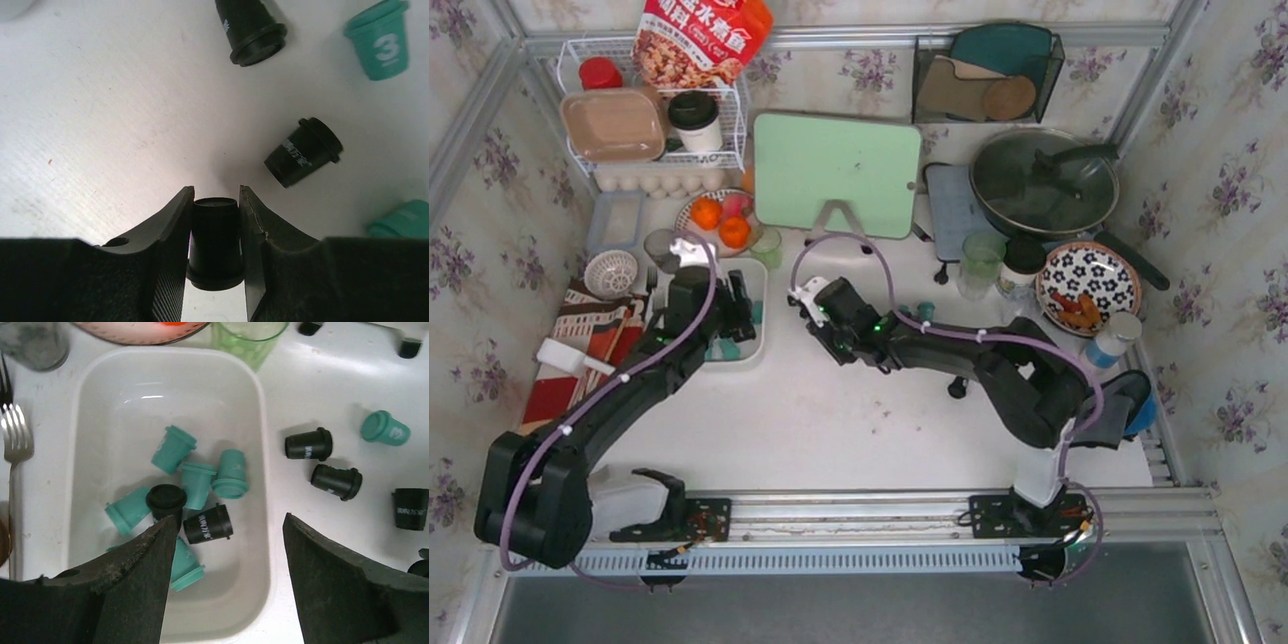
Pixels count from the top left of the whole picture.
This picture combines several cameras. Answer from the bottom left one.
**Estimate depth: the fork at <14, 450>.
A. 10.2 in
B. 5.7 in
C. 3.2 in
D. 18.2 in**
A. 10.2 in

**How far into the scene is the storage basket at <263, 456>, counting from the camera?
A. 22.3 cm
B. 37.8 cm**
A. 22.3 cm

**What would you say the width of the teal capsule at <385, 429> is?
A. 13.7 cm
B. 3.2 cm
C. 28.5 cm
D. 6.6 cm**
B. 3.2 cm

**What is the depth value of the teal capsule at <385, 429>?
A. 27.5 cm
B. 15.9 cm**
A. 27.5 cm

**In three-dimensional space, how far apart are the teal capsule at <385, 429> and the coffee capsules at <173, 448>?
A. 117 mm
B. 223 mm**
B. 223 mm

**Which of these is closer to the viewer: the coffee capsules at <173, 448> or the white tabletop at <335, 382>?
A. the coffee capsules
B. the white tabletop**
A. the coffee capsules

